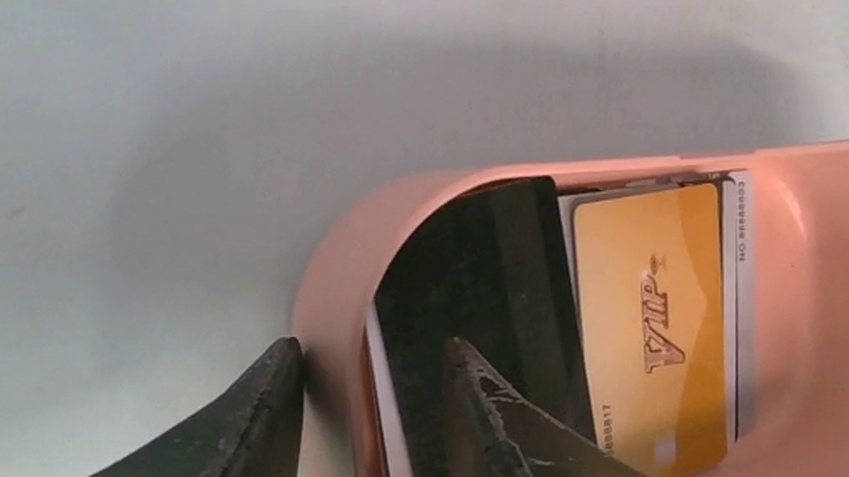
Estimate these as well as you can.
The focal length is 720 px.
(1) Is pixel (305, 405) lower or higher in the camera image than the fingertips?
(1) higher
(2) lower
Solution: (2) lower
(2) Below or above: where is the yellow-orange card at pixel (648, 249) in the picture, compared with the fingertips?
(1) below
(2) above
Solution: (2) above
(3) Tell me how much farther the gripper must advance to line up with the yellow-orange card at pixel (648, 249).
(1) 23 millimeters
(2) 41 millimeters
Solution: (2) 41 millimeters
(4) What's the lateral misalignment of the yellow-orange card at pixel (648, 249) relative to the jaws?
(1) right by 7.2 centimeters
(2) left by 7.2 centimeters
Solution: (1) right by 7.2 centimeters
